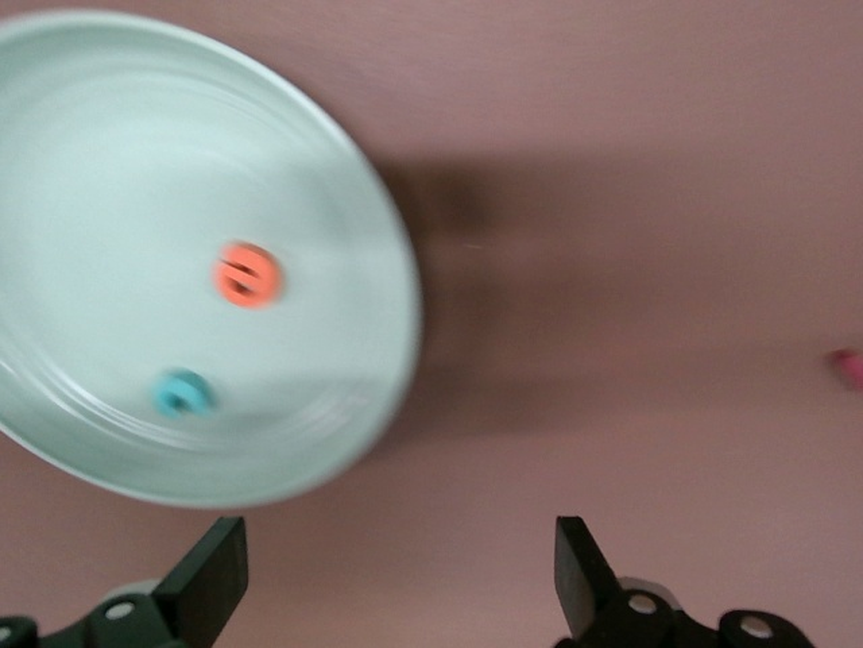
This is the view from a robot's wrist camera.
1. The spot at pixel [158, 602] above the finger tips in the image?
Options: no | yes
no
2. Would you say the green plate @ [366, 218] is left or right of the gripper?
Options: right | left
left
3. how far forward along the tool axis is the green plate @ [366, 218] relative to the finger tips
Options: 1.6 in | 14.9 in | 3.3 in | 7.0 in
1.6 in
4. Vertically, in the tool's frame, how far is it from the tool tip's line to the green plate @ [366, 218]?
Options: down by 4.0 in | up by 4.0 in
up by 4.0 in
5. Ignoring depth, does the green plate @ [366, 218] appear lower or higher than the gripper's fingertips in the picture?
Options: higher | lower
higher
